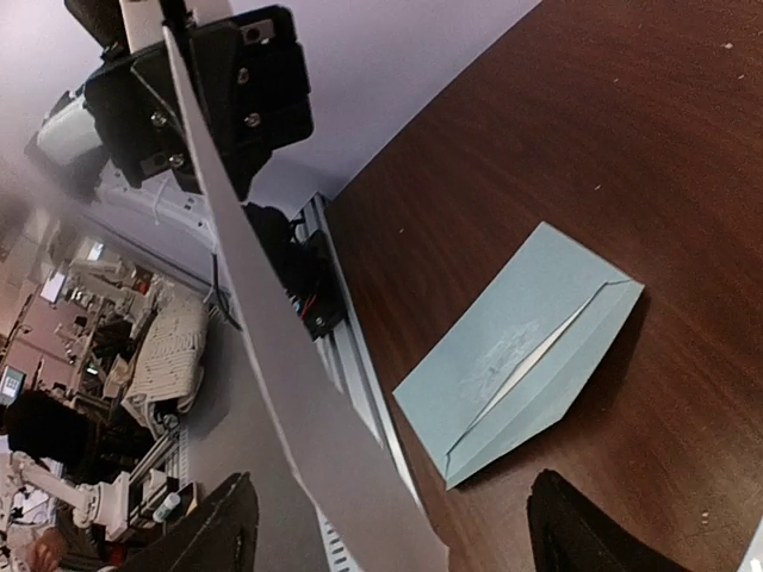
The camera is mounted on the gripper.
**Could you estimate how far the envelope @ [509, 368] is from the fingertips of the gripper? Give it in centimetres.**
around 24.1 cm

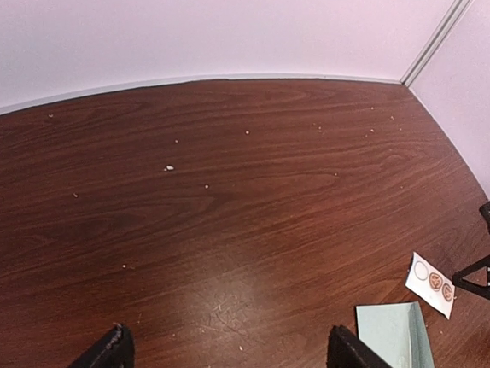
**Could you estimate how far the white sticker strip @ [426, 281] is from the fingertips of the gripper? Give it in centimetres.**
around 41.8 cm

